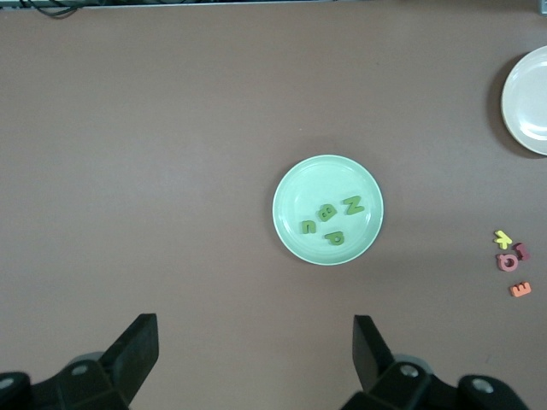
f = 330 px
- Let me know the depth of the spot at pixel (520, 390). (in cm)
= 63.9
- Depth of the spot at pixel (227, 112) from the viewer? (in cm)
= 61.6
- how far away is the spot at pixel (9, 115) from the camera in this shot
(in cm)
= 61.5
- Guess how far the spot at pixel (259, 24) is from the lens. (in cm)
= 61.0
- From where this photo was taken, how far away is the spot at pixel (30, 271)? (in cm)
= 62.7
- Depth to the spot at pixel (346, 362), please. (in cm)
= 63.6
